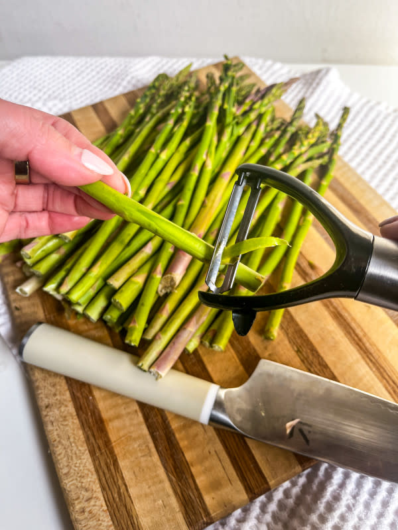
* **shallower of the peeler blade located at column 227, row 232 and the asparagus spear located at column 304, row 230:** The peeler blade.
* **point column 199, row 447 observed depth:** 38 centimeters.
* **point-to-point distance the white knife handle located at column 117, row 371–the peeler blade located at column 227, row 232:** 12 centimeters.
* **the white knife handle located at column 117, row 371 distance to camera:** 39 centimeters.
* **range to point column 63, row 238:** 43 centimeters.
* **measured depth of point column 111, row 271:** 43 centimeters.
